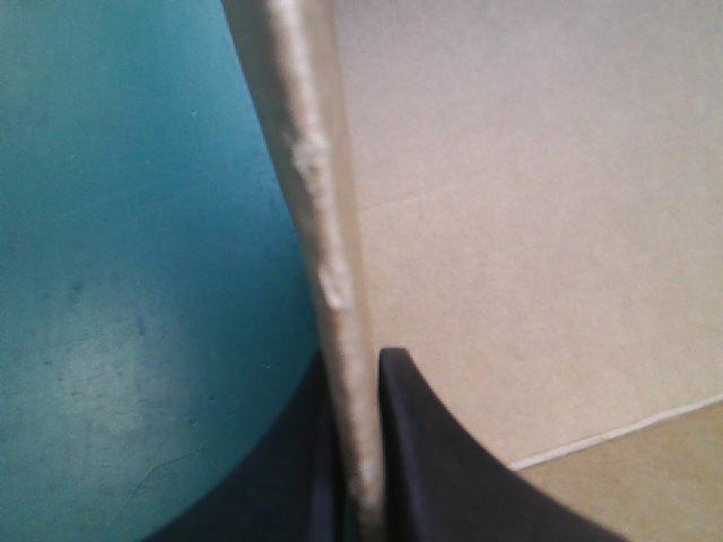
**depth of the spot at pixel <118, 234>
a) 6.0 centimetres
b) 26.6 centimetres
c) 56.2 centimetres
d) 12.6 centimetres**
b

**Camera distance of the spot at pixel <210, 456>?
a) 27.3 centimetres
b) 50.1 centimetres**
a

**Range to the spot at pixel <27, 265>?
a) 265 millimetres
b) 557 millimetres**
a

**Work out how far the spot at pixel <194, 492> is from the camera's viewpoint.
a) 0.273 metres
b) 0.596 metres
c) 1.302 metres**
a

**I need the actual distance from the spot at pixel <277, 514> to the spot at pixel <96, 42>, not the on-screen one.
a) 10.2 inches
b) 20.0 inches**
a

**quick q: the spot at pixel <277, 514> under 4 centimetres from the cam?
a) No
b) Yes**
a

